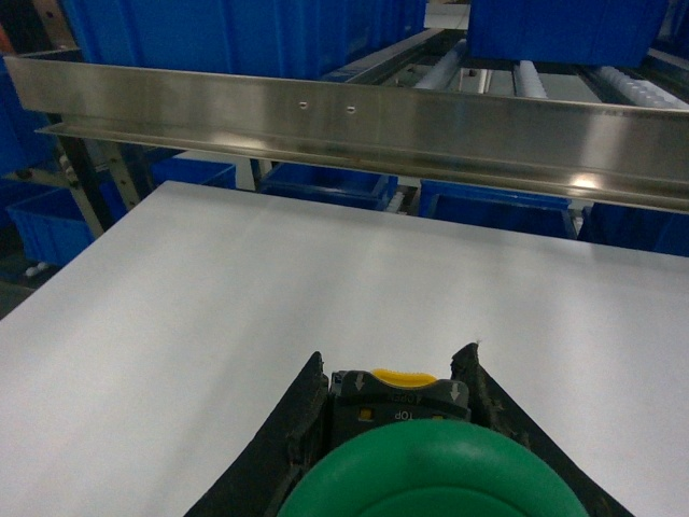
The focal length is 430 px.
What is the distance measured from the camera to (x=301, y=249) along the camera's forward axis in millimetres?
534

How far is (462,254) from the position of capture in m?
0.52

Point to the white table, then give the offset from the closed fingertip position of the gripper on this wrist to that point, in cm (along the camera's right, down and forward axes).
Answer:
(269, 281), offset (-10.1, -0.9, 39.3)

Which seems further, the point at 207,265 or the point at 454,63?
the point at 454,63

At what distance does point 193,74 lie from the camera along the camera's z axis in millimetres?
495

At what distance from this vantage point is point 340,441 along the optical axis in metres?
0.08

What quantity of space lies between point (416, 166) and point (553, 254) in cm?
19.6

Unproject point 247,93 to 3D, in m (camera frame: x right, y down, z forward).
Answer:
(-0.117, -0.202, 0.492)

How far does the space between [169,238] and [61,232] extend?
808 mm

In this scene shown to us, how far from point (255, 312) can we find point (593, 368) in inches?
13.16

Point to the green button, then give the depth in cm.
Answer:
[431,479], 6.0 cm

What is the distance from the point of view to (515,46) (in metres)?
0.83

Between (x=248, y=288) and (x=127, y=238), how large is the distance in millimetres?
196

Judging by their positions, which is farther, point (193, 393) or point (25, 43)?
point (25, 43)

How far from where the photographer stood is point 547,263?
1.656 feet

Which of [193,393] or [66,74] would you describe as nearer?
[193,393]

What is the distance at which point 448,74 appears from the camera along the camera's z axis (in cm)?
73.8

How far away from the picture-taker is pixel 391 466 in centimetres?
6.1

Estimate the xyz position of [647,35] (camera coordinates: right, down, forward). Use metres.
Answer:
(0.534, -0.422, 0.770)
